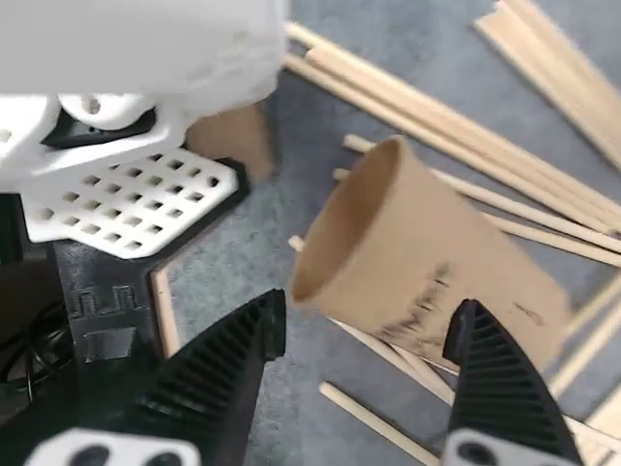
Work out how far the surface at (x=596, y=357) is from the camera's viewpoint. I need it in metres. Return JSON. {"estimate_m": 0.22}
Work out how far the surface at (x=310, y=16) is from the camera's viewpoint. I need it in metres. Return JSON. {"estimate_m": 0.20}
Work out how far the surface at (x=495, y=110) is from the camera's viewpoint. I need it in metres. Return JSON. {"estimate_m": 0.20}
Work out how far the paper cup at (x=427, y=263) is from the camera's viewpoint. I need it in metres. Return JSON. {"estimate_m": 0.14}
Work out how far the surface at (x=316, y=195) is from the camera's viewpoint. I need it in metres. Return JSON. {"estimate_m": 0.20}
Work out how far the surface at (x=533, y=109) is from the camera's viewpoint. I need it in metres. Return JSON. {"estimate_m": 0.20}
